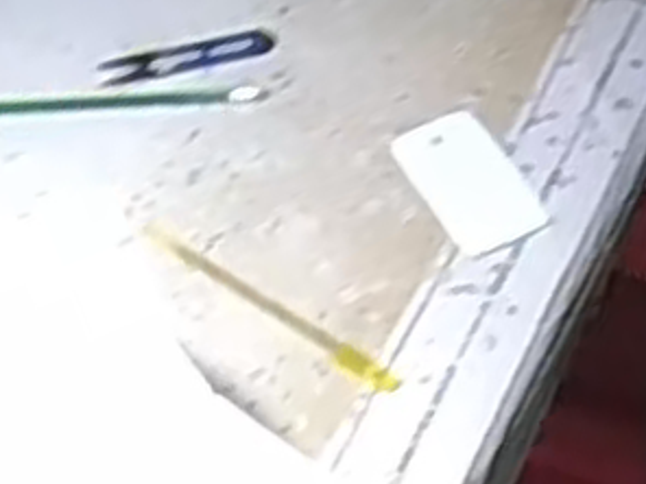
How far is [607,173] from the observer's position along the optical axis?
2.558 feet

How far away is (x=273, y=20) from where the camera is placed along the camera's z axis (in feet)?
2.99

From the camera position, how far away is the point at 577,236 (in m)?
0.75

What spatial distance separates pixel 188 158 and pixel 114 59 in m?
0.12

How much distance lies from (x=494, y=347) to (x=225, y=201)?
0.611ft

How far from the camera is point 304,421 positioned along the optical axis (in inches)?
27.58

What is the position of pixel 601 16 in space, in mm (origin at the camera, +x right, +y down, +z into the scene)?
(172, -140, 871)

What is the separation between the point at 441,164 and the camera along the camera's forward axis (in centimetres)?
80.1

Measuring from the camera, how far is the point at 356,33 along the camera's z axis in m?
0.88

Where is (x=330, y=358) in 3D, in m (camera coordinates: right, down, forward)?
(0.004, 0.058, 0.722)

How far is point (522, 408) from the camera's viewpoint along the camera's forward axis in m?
0.70

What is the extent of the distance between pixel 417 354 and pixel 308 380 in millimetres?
55

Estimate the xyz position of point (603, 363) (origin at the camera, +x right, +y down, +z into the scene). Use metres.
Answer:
(0.304, 0.132, 1.537)

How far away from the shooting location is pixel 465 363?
2.320 feet

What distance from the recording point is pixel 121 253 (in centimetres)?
79.9

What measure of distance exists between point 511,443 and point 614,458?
88.4 cm

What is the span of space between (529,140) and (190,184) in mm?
195
